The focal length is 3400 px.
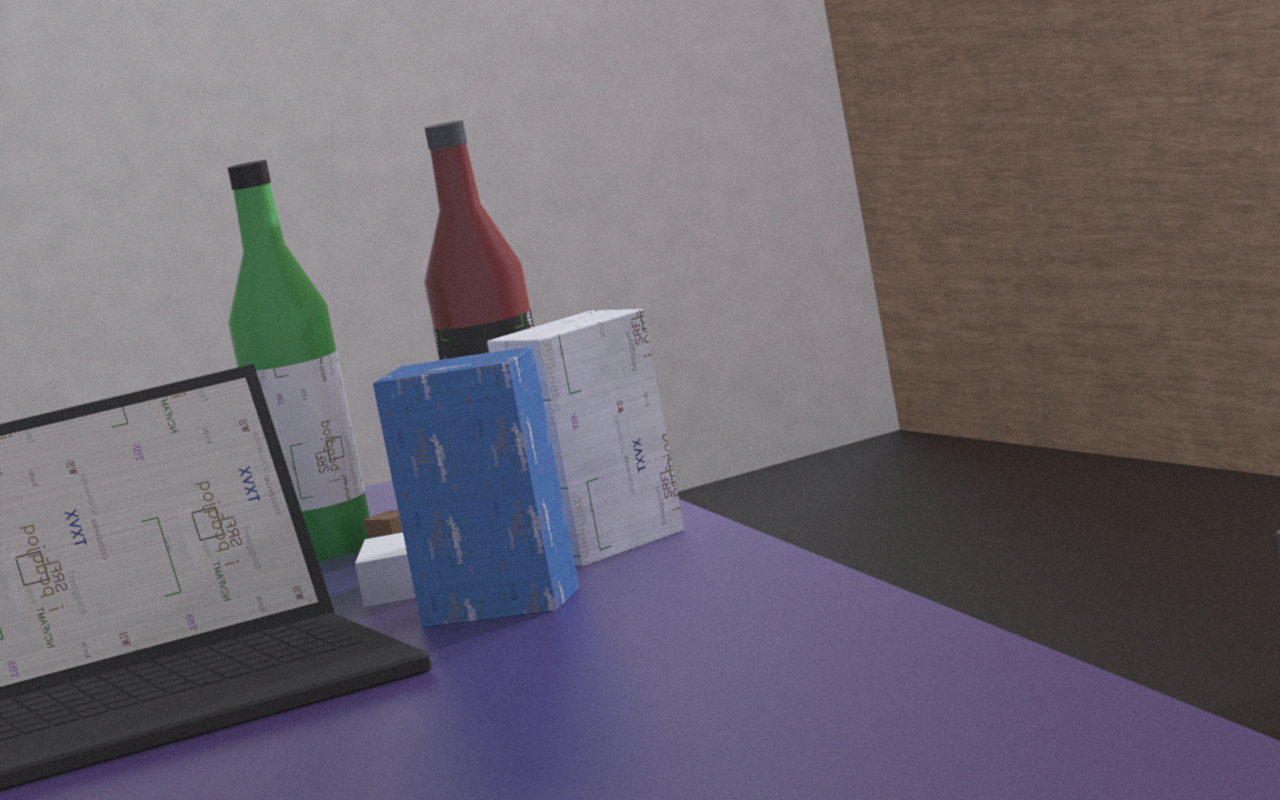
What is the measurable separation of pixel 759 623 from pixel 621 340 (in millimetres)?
353

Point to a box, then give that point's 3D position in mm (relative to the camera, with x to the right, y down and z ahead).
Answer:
(604, 430), at (-25, 21, 2368)

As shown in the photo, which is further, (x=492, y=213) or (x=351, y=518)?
(x=492, y=213)

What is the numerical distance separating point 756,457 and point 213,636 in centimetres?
440.6

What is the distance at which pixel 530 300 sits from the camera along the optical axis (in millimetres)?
6413

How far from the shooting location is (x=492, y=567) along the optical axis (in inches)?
88.03

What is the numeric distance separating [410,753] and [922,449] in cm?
465.6

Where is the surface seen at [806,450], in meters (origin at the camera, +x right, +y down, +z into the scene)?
(0.328, 0.099, 6.700)

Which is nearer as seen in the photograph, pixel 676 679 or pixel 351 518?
pixel 676 679

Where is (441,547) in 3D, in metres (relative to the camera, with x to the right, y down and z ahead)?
(-0.131, 0.097, 2.242)

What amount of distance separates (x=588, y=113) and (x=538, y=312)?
390 mm

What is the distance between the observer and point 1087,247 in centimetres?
604.5

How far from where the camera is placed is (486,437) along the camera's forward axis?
221.9 centimetres

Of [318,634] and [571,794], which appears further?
[318,634]

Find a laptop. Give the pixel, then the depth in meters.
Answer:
(161,580), 2.276 meters

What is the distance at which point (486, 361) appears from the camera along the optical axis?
2230 millimetres

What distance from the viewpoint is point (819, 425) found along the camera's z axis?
6.710 meters

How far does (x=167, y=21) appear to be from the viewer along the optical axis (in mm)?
6063

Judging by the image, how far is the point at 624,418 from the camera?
2.380 m
